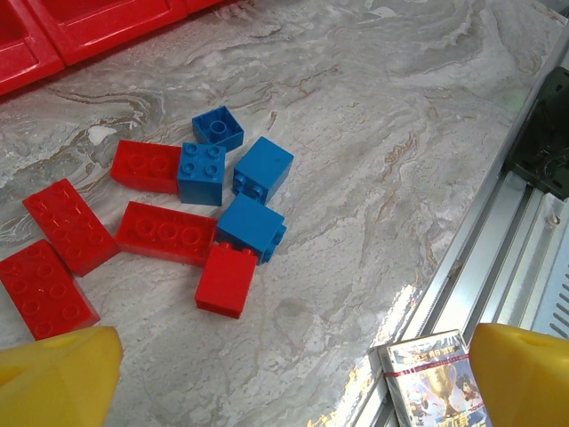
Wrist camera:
What's the distance to the printed card at (436, 378) from the camera position?
Answer:
23.5 cm
What's the distance to the spot at pixel (284, 195) from the camera position?
Answer:
29.7 cm
What's the distance to the spot at pixel (39, 210) from the camera position?
Answer:
23.6 cm
What's the distance to the spot at pixel (218, 21) from the camera position?
Answer:
37.2 cm
What's the distance to the spot at pixel (339, 82) from the camera position?
Answer:
36.6 cm
What's the distance to the spot at pixel (144, 134) from the camera position?
Answer:
29.7 cm
